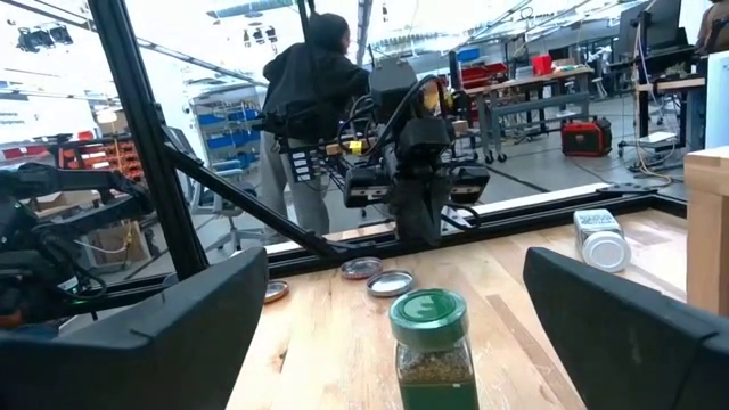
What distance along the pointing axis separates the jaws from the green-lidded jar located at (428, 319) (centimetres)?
roughly 6.9 centimetres

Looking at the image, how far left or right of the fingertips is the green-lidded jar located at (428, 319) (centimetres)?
right by 2.5 centimetres

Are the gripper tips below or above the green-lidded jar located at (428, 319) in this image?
above

